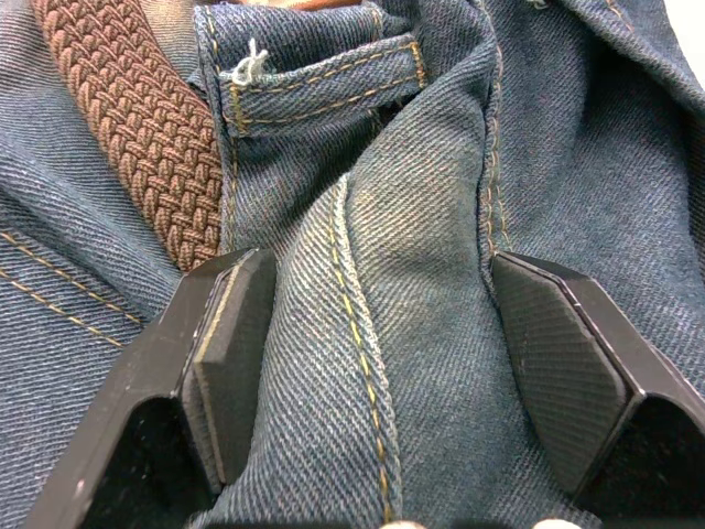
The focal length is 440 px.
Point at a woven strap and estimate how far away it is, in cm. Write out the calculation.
Position in the image: (150, 123)
Edges: (99, 142), (189, 90)
Size in pixels = √((189 - 99)² + (142 - 90)²) = 104 px
Physical size ≈ 2.5 cm
Distance from the camera = focal length × physical size / size in pixels = 440 × 2.5 / 104 = 10.6 cm
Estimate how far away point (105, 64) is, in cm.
10.2
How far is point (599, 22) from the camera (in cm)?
10.2
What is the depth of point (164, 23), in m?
0.119
